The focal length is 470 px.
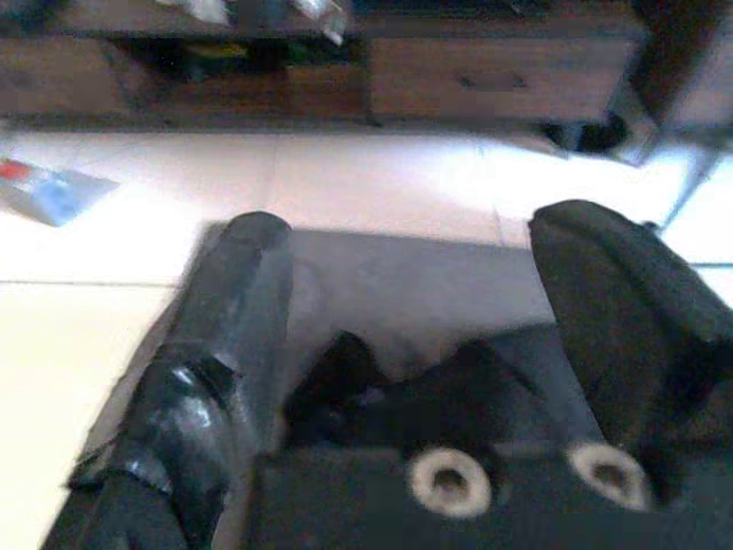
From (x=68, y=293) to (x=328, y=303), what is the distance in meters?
0.73

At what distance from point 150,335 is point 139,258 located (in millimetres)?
1034

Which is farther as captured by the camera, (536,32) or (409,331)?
(536,32)

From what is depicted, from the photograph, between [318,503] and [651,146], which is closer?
[318,503]

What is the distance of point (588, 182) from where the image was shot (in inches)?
43.21

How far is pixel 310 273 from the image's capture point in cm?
50.7

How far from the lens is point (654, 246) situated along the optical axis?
0.233 ft

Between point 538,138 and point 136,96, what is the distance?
0.99 meters

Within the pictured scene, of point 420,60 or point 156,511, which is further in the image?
point 420,60

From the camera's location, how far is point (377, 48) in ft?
3.02

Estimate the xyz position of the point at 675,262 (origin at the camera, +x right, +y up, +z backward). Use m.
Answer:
(0.046, 0.001, -0.068)

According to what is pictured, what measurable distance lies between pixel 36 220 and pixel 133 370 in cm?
124.9

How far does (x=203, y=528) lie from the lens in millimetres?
62

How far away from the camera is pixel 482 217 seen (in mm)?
1036

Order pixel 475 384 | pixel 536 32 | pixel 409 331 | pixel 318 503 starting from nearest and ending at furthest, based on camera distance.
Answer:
pixel 318 503 < pixel 475 384 < pixel 409 331 < pixel 536 32

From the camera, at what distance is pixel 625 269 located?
6.9 cm

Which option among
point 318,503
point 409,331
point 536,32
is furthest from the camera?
point 536,32

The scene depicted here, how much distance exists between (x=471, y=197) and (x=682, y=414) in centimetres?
105.1

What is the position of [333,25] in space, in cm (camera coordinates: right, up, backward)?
(-5.8, 48.4, -90.2)

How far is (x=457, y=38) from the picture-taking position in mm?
892

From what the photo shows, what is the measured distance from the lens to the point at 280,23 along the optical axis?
916 mm

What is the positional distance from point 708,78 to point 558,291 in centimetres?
112.1

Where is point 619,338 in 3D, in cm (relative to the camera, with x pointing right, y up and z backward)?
(4.0, -1.0, -7.1)
